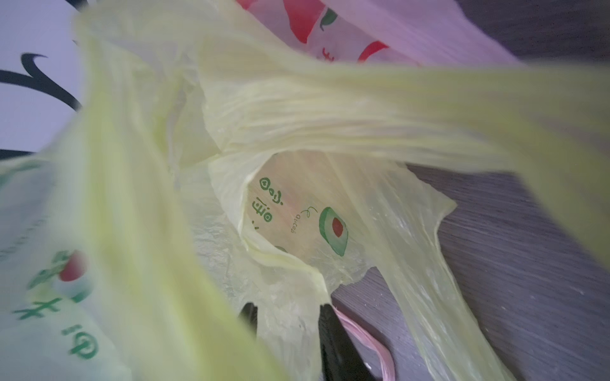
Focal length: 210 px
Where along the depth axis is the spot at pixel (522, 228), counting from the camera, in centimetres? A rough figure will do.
The camera is 14 centimetres from the spot at pixel (522, 228).
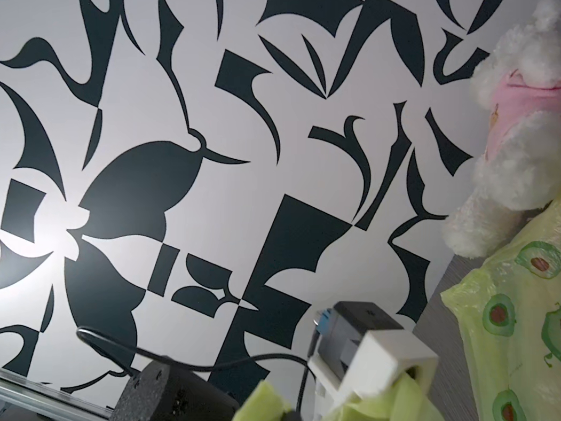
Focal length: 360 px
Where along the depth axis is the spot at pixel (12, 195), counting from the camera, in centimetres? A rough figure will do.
The camera is 64 centimetres from the spot at pixel (12, 195).
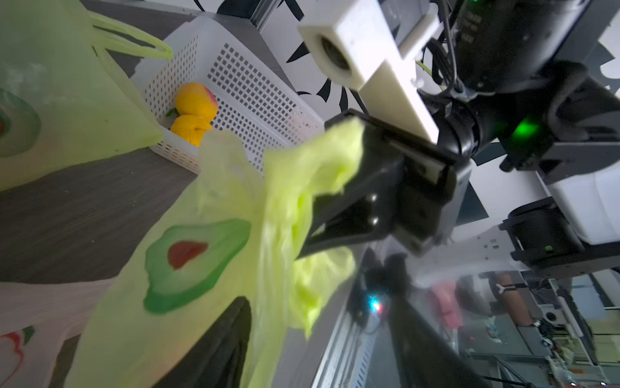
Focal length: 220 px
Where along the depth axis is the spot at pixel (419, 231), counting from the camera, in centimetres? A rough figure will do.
The camera is 14 centimetres from the spot at pixel (419, 231).
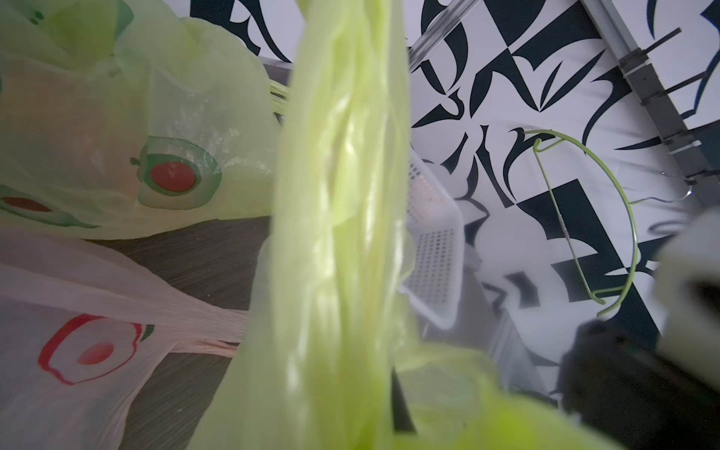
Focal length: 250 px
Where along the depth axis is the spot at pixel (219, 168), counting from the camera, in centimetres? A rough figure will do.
The camera is 17 centimetres from the spot at pixel (219, 168).
